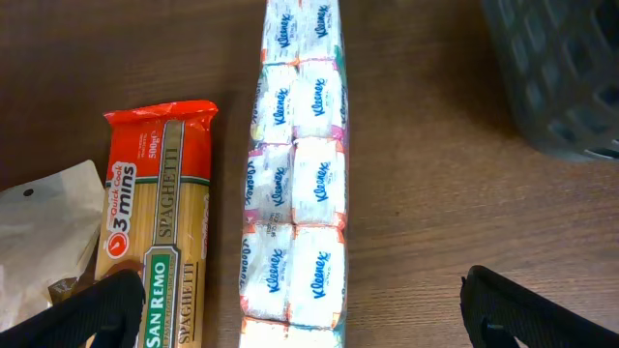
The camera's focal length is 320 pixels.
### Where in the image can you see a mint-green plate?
I can't answer that: there isn't a mint-green plate in the photo.

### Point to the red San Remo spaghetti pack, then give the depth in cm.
(159, 222), 23 cm

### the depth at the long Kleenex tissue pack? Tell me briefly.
Close to 19 cm.

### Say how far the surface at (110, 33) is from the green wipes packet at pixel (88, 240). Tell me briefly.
I don't see any green wipes packet in this image.

